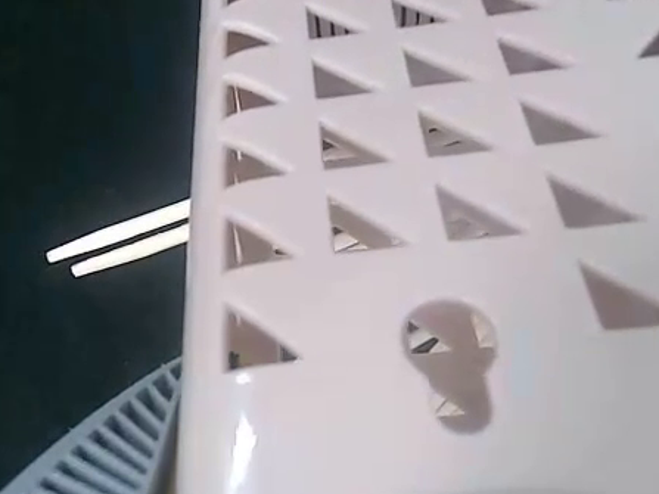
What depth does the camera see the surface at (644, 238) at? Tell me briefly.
The depth is 102 millimeters.
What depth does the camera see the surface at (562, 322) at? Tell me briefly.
The depth is 94 millimeters.
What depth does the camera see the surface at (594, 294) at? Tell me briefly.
The depth is 98 millimeters.
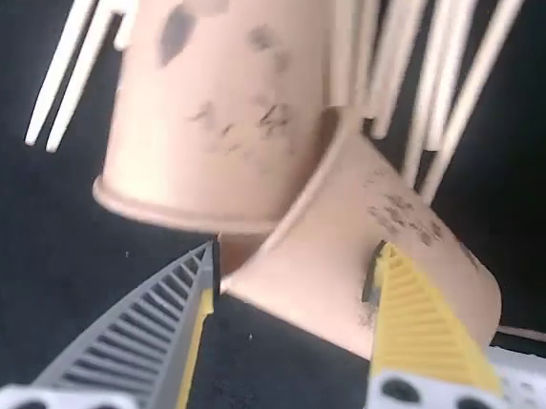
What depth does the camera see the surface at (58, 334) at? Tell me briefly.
The depth is 218 millimeters.
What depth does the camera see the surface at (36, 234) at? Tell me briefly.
The depth is 206 millimeters.
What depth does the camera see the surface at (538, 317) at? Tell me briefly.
The depth is 188 millimeters.
